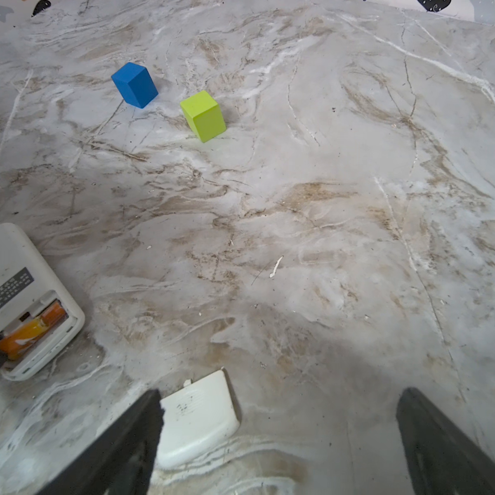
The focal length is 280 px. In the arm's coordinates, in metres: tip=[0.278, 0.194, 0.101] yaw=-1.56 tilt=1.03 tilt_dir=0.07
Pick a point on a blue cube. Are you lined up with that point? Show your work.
Blue cube: at (134, 85)
Spot straight below the gripper: (292, 415)
Offset right in the picture: about -0.164 m
Offset up in the picture: about 0.299 m
Picture right, in the arm's axes = (cos(yaw), sin(yaw)) = (cos(-1.56), sin(-1.56)) = (0.011, -1.000)
Picture up, in the arm's axes = (-sin(yaw), cos(yaw)) = (1.000, 0.011)
Move = offset right * picture right + offset up * picture up = -0.164 * (0.011, -1.000) + 0.299 * (1.000, 0.011) = (0.297, 0.167) m
New position = tip + move = (0.278, 0.194) + (0.297, 0.167) = (0.575, 0.361) m
Length of the move = sqrt(0.297^2 + 0.167^2) = 0.341 m
Lined up (within 0.02 m)? 0.341 >= 0.02, so no
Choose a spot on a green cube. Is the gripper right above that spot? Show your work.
Green cube: at (203, 114)
Spot straight below the gripper: (292, 415)
Offset right in the picture: about -0.076 m
Offset up in the picture: about 0.236 m
Picture right, in the arm's axes = (cos(yaw), sin(yaw)) = (cos(-1.56), sin(-1.56)) = (0.011, -1.000)
Picture up, in the arm's axes = (-sin(yaw), cos(yaw)) = (1.000, 0.011)
Move = offset right * picture right + offset up * picture up = -0.076 * (0.011, -1.000) + 0.236 * (1.000, 0.011) = (0.235, 0.079) m
New position = tip + move = (0.278, 0.194) + (0.235, 0.079) = (0.513, 0.273) m
Length of the move = sqrt(0.235^2 + 0.079^2) = 0.248 m
Lined up (within 0.02 m)? 0.248 >= 0.02, so no
